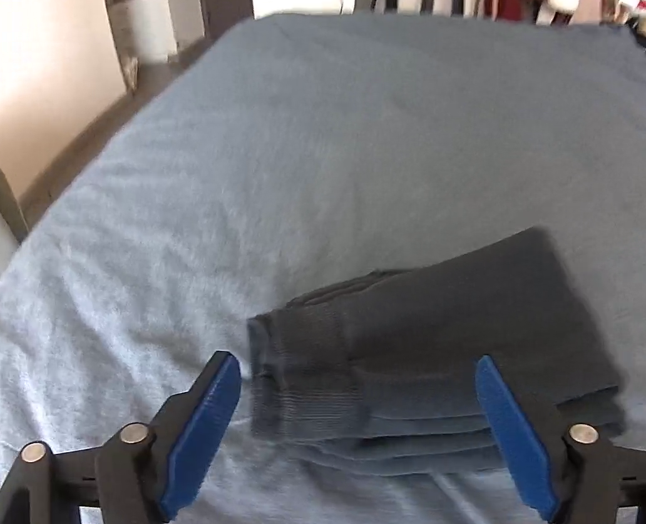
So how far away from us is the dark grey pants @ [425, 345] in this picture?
Looks like 22.9 centimetres.

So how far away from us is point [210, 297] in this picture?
Looks like 33.7 centimetres.

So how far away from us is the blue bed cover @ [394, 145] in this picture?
Looks like 48.9 centimetres.

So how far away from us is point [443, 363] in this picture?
Looks like 21.9 centimetres.

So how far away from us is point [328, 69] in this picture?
Looks like 71.5 centimetres.

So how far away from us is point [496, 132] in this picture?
Looks like 51.0 centimetres.

